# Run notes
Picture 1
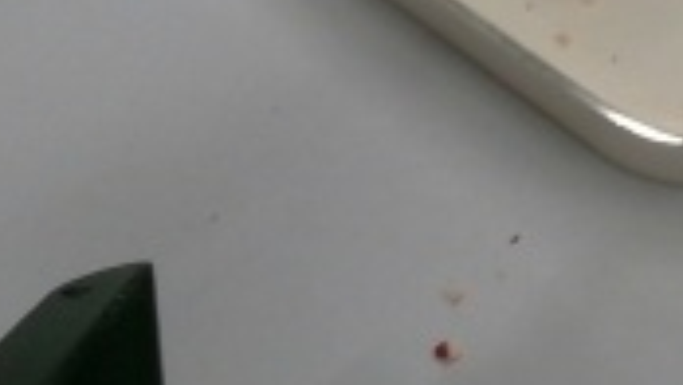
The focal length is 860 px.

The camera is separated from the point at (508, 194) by 156 mm.
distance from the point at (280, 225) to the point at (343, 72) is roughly 39 mm
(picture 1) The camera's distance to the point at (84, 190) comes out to 160 mm.
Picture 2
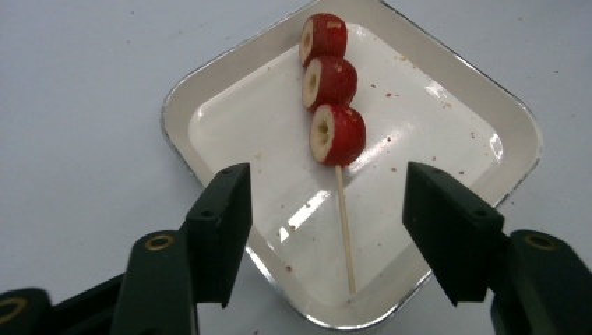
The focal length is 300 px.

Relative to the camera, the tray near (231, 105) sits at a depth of 174 mm.
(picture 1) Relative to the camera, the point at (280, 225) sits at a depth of 154 mm.
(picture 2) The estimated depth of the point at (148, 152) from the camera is 165 mm.
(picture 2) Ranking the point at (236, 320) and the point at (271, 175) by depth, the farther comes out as the point at (271, 175).
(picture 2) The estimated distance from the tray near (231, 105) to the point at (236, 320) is 111 mm.
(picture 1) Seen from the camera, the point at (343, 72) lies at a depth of 175 mm.
